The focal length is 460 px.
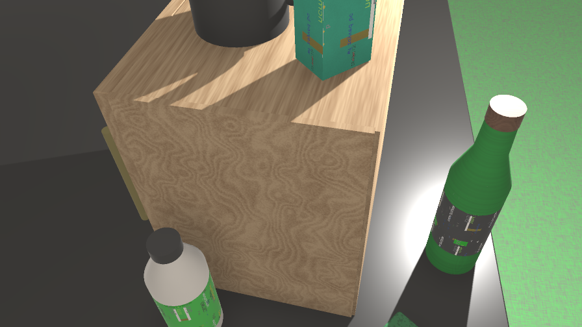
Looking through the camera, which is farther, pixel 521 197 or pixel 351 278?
pixel 521 197

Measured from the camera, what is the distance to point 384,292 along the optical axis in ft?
1.741

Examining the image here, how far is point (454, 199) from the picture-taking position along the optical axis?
464mm

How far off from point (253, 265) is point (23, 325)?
10.88 inches

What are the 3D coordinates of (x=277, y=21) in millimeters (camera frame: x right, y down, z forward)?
(-12, -119, 387)

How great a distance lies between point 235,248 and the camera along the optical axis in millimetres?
466

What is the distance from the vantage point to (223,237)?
0.455 metres

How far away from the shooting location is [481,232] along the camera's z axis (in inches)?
18.98

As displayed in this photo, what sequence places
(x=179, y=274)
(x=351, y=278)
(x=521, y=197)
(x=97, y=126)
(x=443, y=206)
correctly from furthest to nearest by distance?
(x=521, y=197), (x=97, y=126), (x=443, y=206), (x=351, y=278), (x=179, y=274)

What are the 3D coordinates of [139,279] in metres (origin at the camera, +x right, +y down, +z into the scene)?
(-0.182, 0.139, 0.555)

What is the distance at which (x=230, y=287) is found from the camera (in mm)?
533

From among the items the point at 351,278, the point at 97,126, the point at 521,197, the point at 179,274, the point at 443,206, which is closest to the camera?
the point at 179,274

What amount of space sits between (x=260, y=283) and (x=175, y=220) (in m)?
0.123

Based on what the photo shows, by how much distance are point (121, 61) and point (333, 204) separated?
8.24 inches

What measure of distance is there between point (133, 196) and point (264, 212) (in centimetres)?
16.9

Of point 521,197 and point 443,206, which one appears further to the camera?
point 521,197

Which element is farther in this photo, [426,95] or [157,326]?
[426,95]

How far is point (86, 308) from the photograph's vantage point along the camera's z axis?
532mm

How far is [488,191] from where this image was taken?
438 mm

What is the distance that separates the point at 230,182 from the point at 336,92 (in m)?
0.118

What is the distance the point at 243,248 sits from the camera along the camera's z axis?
1.514 ft

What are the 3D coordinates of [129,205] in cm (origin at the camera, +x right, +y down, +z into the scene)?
(-22.1, 5.7, 63.4)

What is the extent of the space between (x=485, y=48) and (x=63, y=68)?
1960 mm
